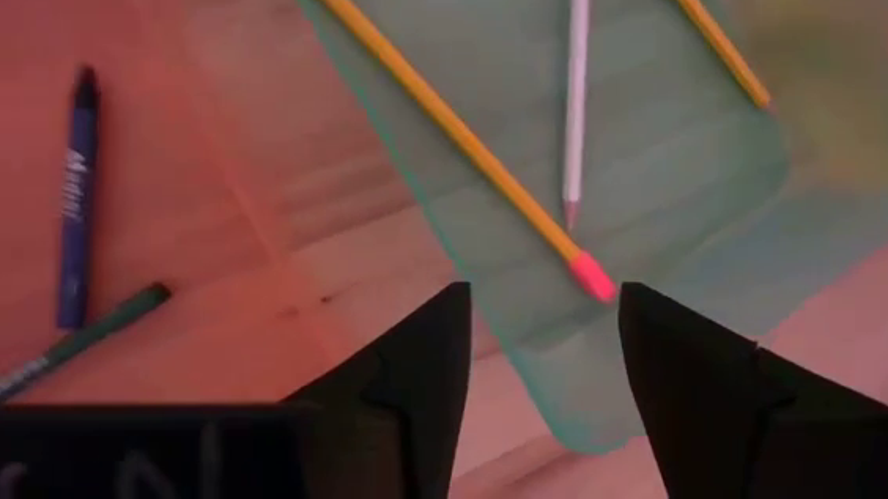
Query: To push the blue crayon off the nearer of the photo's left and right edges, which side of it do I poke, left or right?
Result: right
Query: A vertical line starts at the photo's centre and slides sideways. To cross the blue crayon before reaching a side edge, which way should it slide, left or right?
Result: left
